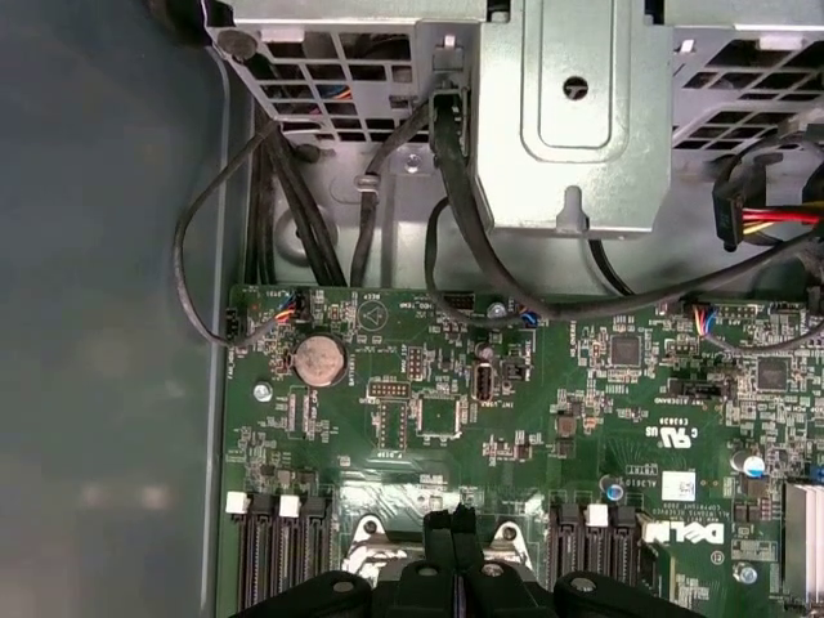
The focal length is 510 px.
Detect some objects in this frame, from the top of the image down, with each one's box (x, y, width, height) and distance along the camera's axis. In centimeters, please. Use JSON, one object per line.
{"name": "black cable", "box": [350, 102, 79, 185], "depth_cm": 18.2}
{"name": "black cable", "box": [433, 109, 388, 212], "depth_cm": 13.8}
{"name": "black cable", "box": [267, 130, 79, 157], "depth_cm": 21.8}
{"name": "black cable", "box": [259, 154, 18, 131], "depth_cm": 22.5}
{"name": "black cable", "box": [243, 157, 17, 128], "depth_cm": 22.4}
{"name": "black cable", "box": [424, 198, 99, 132], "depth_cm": 20.5}
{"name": "black cable", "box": [588, 239, 45, 57], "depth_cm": 20.9}
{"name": "green motherboard", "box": [218, 286, 606, 332], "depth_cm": 20.2}
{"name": "black cable", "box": [704, 319, 120, 36], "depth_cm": 19.4}
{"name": "silver coin cell battery", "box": [292, 333, 56, 55], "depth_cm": 20.2}
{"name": "silver metal bracket", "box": [342, 515, 192, 70], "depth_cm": 19.8}
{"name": "black memory slot", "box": [254, 516, 18, 87], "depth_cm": 19.8}
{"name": "black memory slot", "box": [234, 516, 16, 96], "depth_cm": 20.2}
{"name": "black memory slot", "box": [304, 518, 27, 61], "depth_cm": 20.3}
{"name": "black memory slot", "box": [583, 528, 27, 46], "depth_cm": 19.8}
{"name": "black memory slot", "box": [608, 528, 29, 58], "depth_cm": 19.5}

